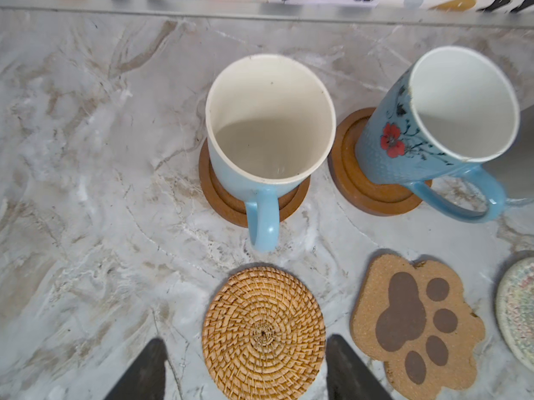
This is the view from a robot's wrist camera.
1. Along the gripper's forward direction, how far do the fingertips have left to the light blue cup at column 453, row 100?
about 167 millimetres
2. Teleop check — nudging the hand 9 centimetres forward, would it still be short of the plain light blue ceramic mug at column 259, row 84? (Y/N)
Y
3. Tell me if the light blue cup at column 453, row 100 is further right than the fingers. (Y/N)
Y
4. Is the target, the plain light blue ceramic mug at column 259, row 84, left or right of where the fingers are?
right
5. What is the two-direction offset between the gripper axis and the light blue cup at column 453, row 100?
right by 162 millimetres / up by 44 millimetres
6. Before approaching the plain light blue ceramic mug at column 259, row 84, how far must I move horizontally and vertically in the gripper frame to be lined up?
right by 10 millimetres / up by 58 millimetres
